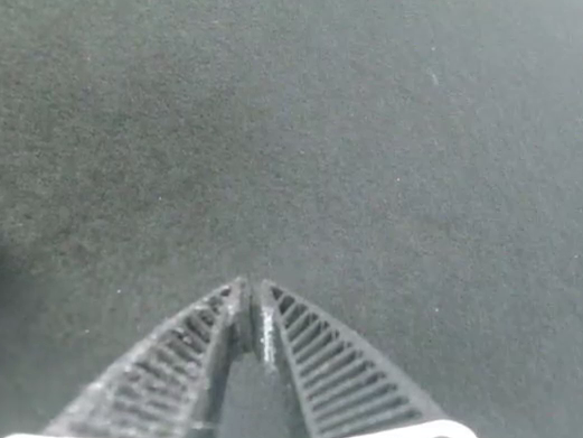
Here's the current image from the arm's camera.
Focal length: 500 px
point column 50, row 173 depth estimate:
19.1cm
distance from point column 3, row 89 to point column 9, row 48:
2.3cm
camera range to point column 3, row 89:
20.2cm
